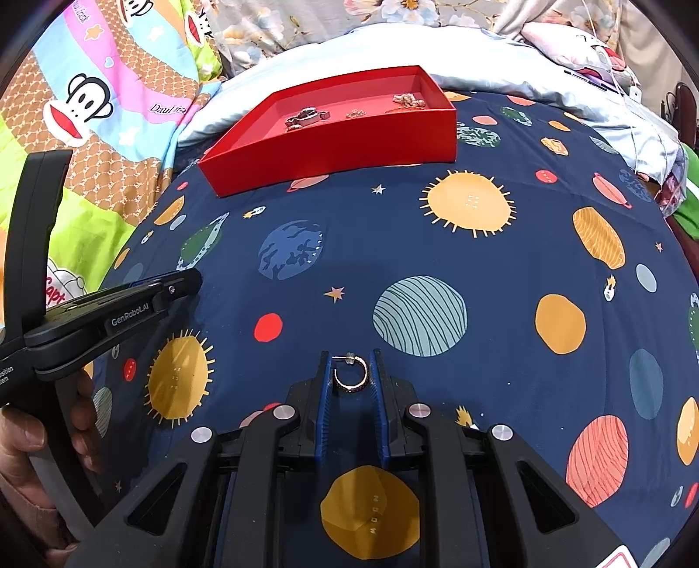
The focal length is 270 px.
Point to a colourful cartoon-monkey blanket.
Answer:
(88, 101)

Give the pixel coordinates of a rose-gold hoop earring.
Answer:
(350,378)

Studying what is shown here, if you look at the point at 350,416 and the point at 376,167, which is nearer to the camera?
the point at 350,416

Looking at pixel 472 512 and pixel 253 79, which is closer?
pixel 472 512

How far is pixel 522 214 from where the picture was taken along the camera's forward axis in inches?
6.15

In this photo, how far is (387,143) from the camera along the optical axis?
0.193 metres

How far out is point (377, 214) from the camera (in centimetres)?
18.4

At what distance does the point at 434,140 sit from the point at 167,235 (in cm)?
28.5

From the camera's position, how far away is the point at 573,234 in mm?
138

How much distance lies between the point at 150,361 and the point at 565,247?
1.005ft

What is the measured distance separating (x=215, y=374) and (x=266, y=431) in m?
0.098

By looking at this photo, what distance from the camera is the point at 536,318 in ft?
0.389

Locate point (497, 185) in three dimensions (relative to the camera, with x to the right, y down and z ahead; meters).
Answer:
(0.113, -0.084, 0.176)

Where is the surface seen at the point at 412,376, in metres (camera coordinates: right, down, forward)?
(0.029, 0.039, 0.121)

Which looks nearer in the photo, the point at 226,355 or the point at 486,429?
the point at 486,429

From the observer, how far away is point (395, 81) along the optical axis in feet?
1.028

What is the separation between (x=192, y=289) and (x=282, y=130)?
0.906 feet

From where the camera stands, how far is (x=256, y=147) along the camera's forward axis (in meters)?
0.200

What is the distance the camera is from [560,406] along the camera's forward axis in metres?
0.092
